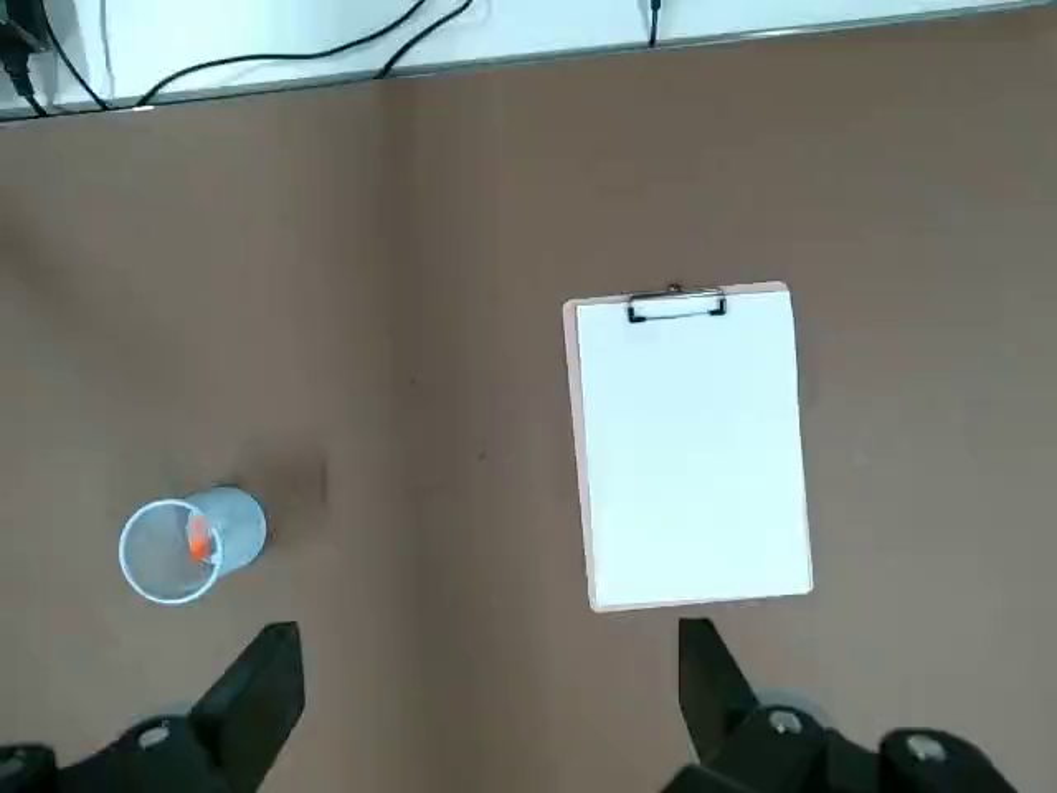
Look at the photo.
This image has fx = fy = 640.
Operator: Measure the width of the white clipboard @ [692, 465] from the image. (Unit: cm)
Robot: Roughly 22.2 cm.
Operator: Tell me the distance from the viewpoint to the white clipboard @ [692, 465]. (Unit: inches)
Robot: Roughly 24.8 in.
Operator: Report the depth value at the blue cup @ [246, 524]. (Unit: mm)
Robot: Roughly 602 mm.
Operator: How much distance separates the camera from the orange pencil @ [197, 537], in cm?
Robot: Roughly 58.6 cm.
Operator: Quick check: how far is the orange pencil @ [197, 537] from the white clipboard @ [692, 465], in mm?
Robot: Roughly 473 mm.
